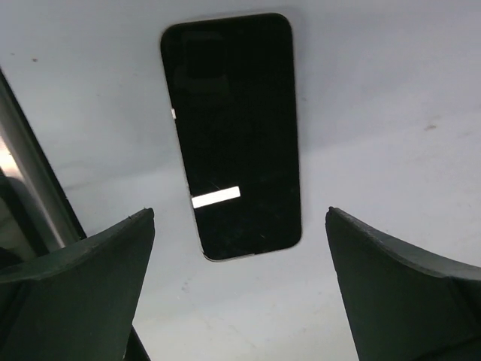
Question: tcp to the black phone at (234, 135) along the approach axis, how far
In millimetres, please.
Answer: 48 mm from the fingertips.

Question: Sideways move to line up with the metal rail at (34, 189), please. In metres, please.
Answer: 0.116 m left or so.

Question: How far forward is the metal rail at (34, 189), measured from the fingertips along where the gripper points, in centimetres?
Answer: 1.9 cm more.

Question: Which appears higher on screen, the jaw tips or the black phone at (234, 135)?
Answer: The black phone at (234, 135) is higher in the picture.

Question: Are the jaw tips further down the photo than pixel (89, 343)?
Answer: No.

